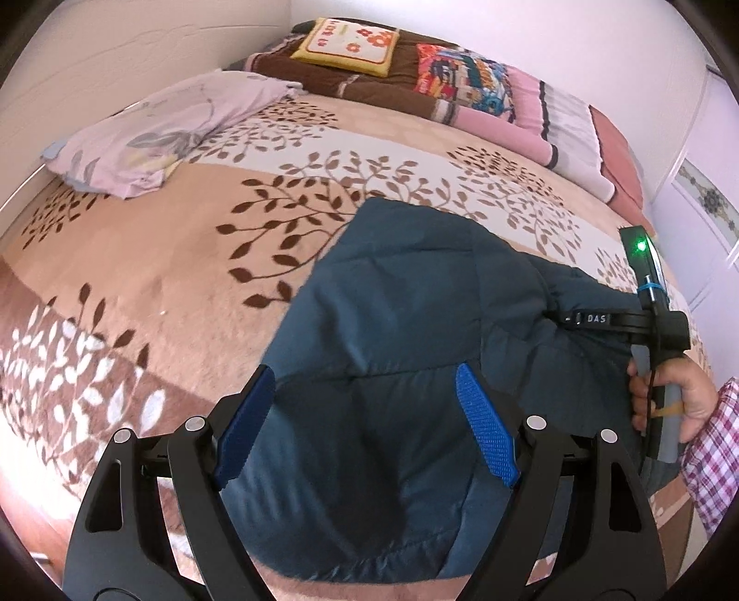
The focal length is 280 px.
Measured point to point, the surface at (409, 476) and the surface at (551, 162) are 102.6 centimetres apart.
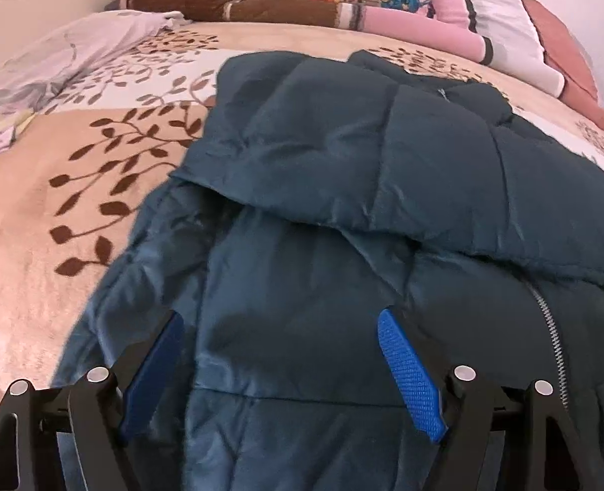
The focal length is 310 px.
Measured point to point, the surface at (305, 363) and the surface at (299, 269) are 4.3 centimetres apart.
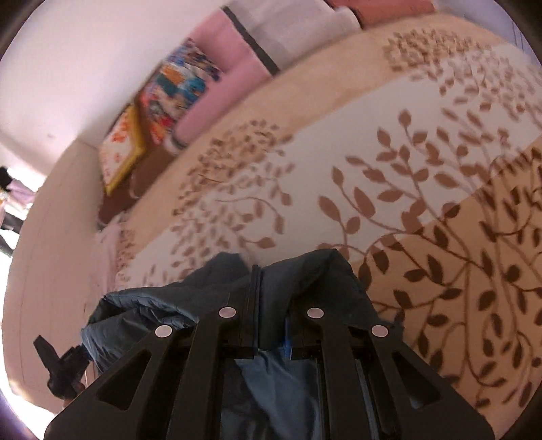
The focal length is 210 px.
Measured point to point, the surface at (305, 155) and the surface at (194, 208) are 27.6 centimetres apart.
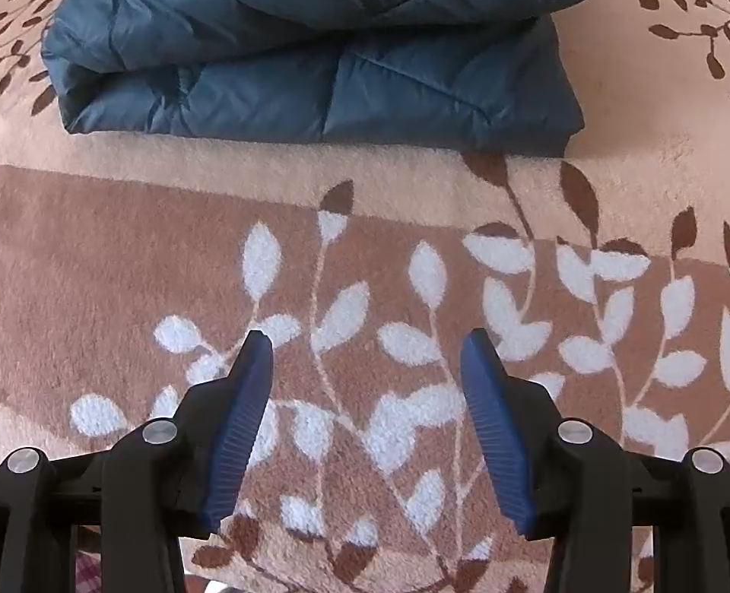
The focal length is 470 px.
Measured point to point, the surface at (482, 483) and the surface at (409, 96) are 15.4 centimetres apart.
